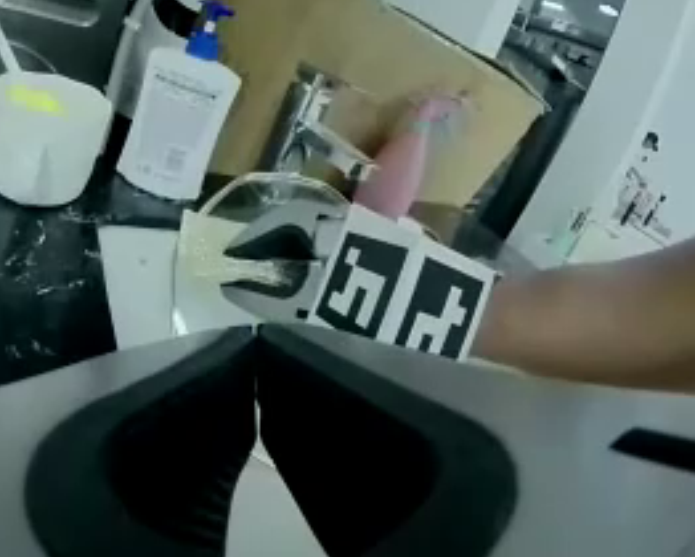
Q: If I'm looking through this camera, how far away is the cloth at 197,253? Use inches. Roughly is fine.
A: That's 12 in.
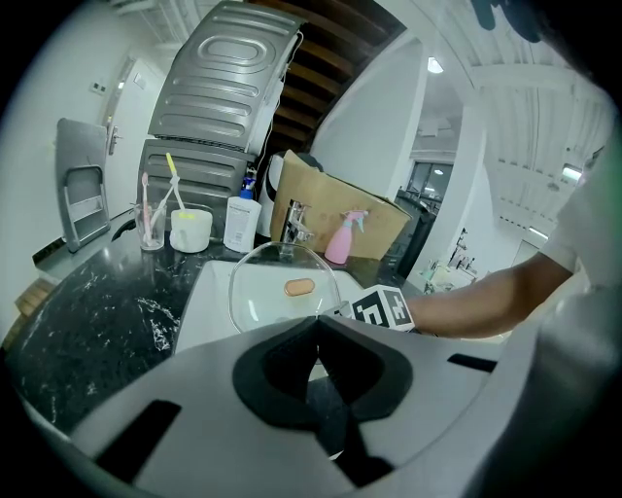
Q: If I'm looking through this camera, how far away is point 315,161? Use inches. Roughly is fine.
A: That's 49 in.
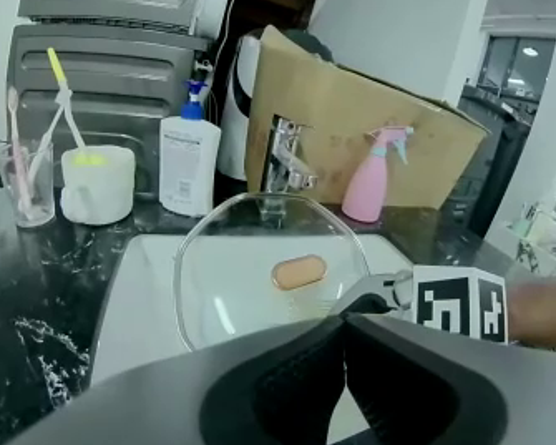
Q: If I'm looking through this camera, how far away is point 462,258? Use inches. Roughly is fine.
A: That's 17 in.
